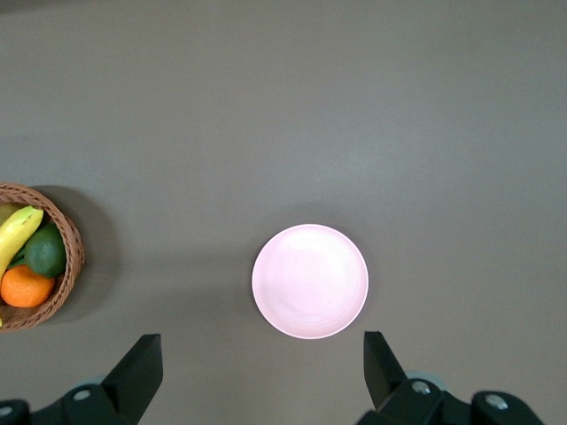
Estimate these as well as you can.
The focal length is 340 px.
[request] In the camera view, which way is the pink plate near (310, 274) from the banana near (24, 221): left or right? Return JSON.
[reply] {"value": "right"}
[request] Do you think the pink plate near (310, 274) is too wide for the gripper fingers if they open to 50 cm? Return JSON.
[reply] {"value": false}
